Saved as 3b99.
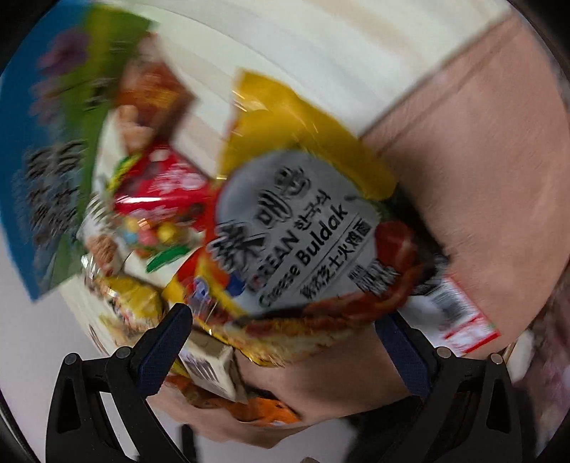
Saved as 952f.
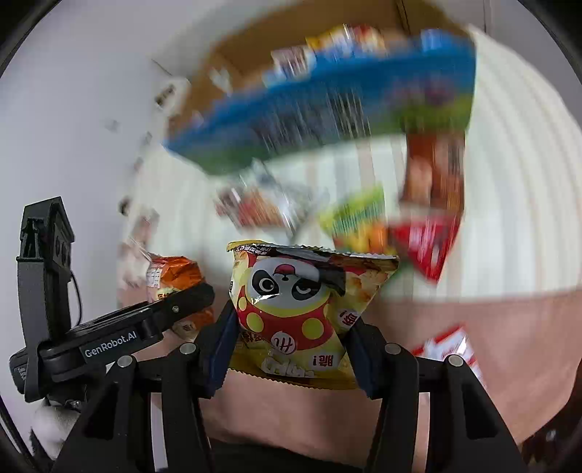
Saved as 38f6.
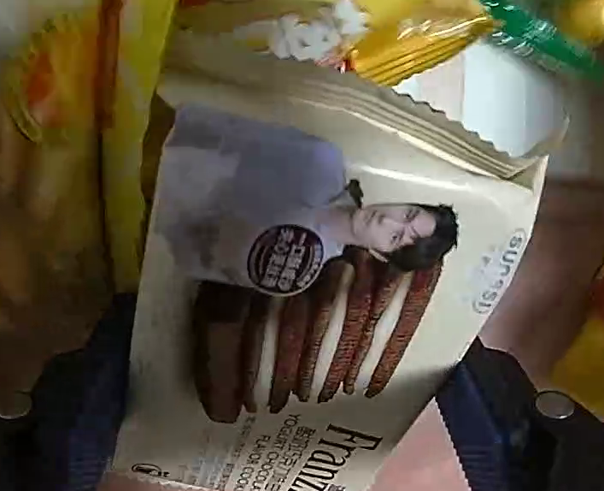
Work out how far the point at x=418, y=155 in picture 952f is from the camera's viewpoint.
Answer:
17.9cm.
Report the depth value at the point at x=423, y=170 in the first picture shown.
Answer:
7.5cm.
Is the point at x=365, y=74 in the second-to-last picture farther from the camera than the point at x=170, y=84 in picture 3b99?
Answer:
Yes.
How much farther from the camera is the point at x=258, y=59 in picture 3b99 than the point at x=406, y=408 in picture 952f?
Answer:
3.3cm.
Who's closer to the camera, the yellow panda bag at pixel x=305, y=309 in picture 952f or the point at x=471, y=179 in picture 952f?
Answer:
The yellow panda bag at pixel x=305, y=309 in picture 952f.
